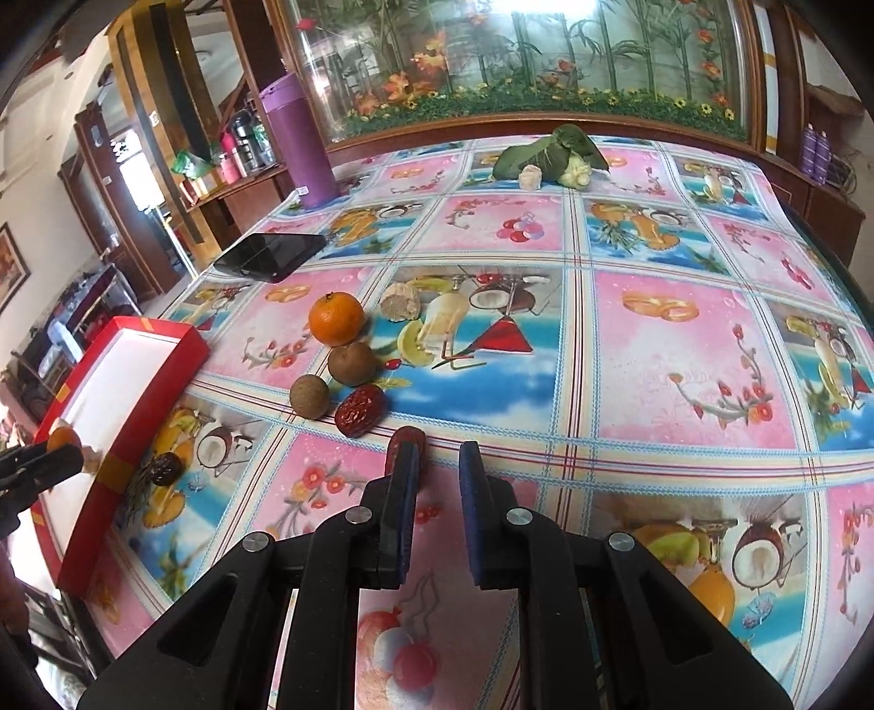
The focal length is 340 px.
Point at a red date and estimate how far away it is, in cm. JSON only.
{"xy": [362, 408], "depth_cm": 15.3}
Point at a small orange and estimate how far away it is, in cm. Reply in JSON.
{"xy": [338, 314], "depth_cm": 19.1}
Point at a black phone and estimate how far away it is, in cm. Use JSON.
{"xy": [262, 257], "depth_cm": 32.6}
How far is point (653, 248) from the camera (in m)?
0.215
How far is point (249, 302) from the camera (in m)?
0.285
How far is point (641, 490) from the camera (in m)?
0.111
